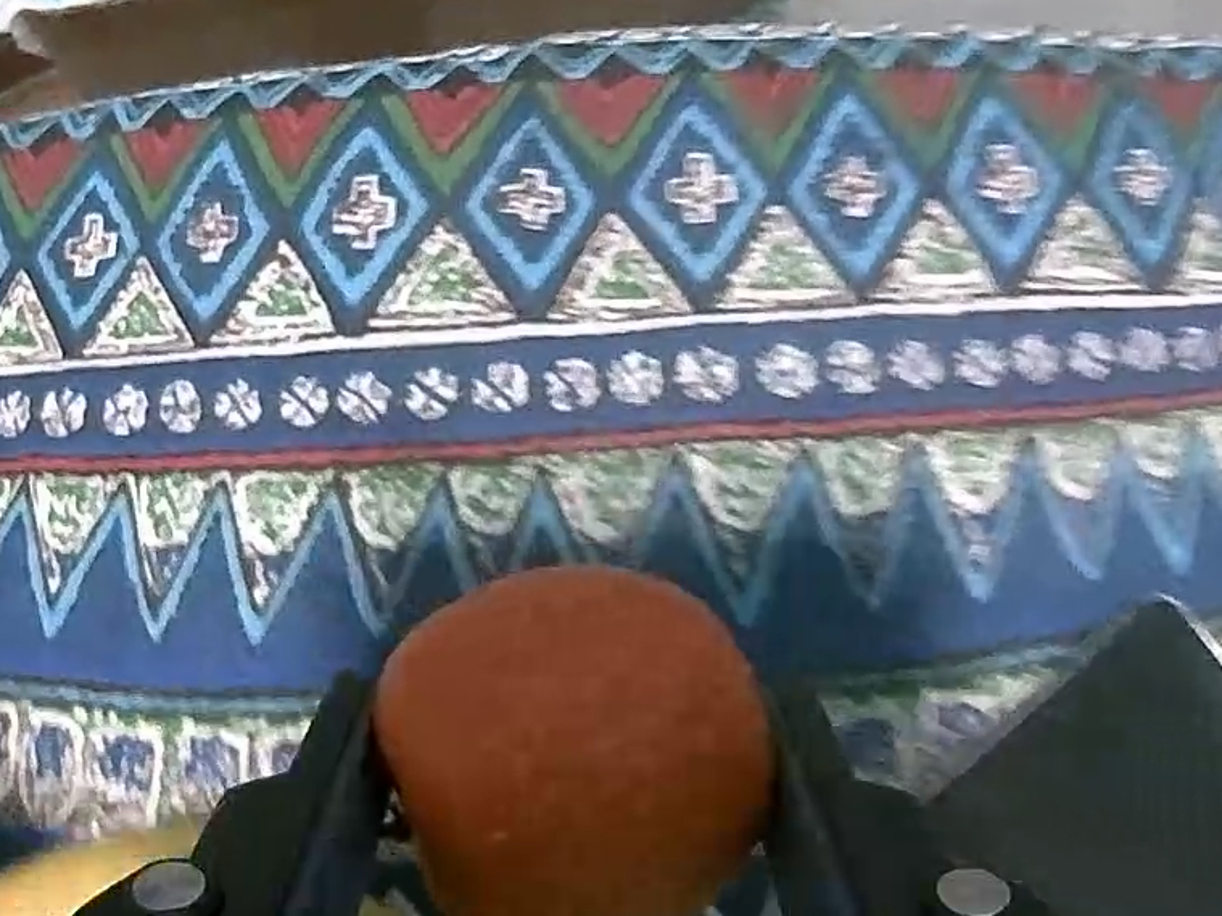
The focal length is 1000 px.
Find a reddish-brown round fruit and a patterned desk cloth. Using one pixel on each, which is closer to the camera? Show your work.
Reddish-brown round fruit: pixel (570, 723), depth ≈ 9.5 cm
Patterned desk cloth: pixel (50, 448), depth ≈ 20.4 cm
Depths: 9.5 < 20.4
Answer: reddish-brown round fruit
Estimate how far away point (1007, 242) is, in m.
0.20
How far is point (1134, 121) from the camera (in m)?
0.20
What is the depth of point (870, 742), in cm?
17.5
